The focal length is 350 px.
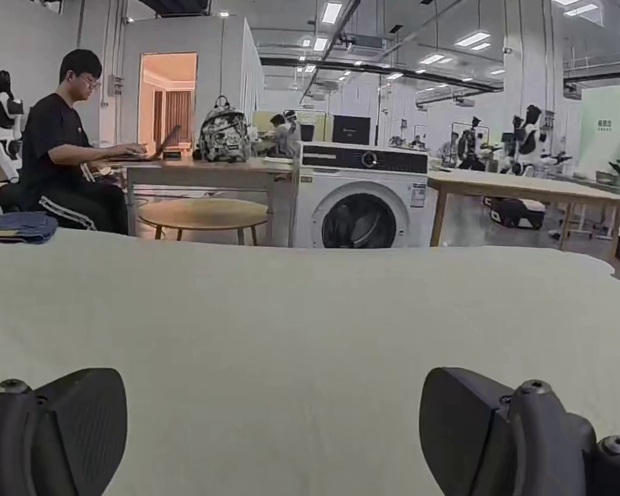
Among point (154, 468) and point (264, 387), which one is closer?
point (154, 468)

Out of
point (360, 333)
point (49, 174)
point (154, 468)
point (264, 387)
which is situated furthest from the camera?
point (49, 174)

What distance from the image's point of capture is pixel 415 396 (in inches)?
17.40

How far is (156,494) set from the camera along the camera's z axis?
25.8 cm

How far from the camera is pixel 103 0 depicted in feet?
13.871

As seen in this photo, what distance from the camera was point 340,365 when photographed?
500 millimetres

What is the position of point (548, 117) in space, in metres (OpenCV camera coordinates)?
(4.695, -2.340, 5.427)

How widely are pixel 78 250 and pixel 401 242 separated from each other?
1.333 meters

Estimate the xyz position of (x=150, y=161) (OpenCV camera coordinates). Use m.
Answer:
(-0.736, -0.392, 1.452)

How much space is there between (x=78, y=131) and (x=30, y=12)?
184.19 inches

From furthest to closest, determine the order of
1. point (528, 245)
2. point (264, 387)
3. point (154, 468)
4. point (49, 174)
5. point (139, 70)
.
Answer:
1. point (139, 70)
2. point (528, 245)
3. point (49, 174)
4. point (264, 387)
5. point (154, 468)

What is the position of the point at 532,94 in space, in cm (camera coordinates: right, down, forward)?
(438.4, -278.0, 540.6)

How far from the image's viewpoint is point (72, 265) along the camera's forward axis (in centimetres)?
67.4

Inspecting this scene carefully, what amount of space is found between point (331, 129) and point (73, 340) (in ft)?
26.416

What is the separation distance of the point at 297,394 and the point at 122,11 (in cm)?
708.9

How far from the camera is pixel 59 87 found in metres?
1.307

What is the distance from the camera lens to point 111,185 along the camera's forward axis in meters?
1.684

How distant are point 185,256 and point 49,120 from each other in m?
1.131

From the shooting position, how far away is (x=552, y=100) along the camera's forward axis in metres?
5.384

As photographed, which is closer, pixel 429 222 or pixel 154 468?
pixel 154 468

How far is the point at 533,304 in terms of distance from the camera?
71.1cm

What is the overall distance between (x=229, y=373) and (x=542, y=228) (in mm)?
4847

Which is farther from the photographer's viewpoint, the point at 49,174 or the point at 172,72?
the point at 172,72
